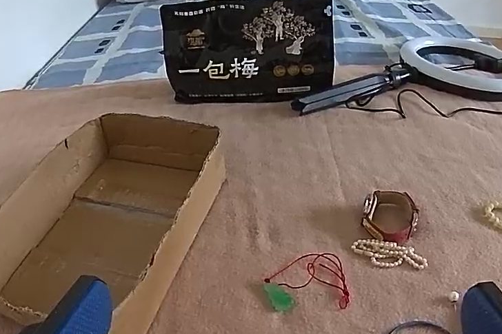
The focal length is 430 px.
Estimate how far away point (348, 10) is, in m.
1.040
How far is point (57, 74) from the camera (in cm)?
74.2
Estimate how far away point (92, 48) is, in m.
0.872
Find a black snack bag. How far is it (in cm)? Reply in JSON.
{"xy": [225, 49], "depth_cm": 56.7}
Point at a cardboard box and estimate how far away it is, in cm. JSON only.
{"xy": [117, 204], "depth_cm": 42.6}
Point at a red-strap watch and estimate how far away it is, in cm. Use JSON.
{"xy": [389, 216], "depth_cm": 41.8}
